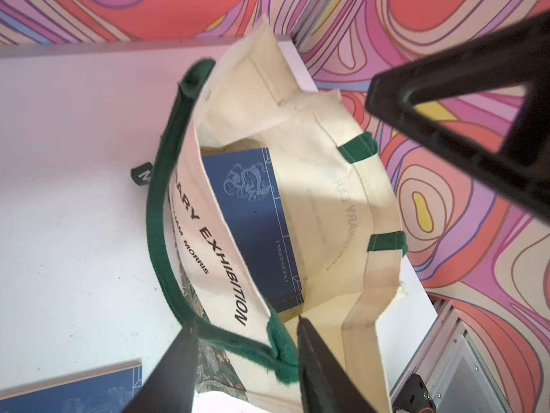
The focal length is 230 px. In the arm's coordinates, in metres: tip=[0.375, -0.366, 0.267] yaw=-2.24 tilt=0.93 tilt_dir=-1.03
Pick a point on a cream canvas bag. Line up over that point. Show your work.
Cream canvas bag: pixel (245, 95)
Where the gripper would land: (166, 310)
Offset right in the picture ≈ 0.032 m
Offset up in the picture ≈ 0.191 m
Picture right, in the arm's axes = (cos(yaw), sin(yaw)) = (cos(-2.24), sin(-2.24)) = (-0.620, -0.784)
Picture up, in the arm's axes = (-sin(yaw), cos(yaw)) = (0.784, -0.620)
Move = offset right * picture right + offset up * picture up = 0.032 * (-0.620, -0.784) + 0.191 * (0.784, -0.620) = (0.130, -0.144) m
Goal = tip + move = (0.375, -0.366) + (0.130, -0.144) = (0.505, -0.510) m
Length of the move = sqrt(0.130^2 + (-0.144)^2) = 0.194 m
Already lined up (within 0.02 m)? 0.194 >= 0.02, so no
